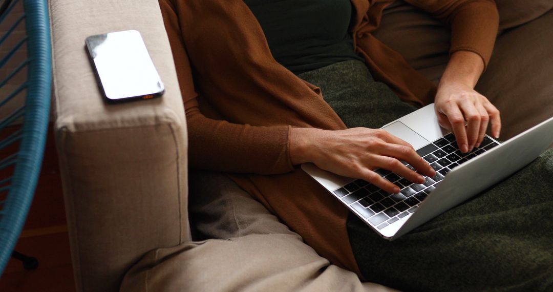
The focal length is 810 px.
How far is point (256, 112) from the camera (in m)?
1.318
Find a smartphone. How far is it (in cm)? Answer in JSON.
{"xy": [124, 66], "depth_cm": 104.7}
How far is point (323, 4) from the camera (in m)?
1.368
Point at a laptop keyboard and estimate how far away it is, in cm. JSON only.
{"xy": [409, 192], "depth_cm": 120.5}
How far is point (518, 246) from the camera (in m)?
1.131
